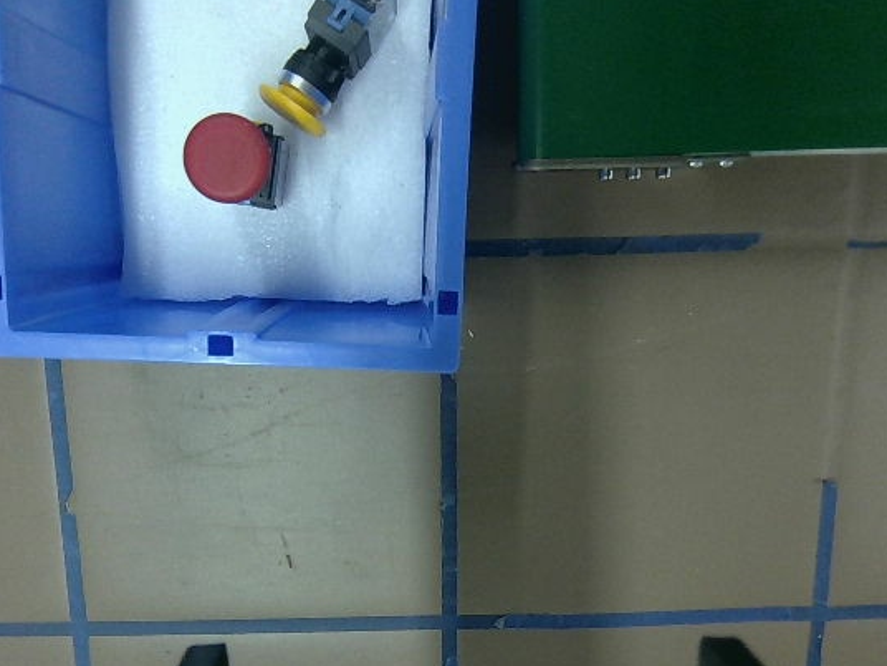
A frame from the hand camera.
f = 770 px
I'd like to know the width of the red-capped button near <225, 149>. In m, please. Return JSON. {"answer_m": 0.037}
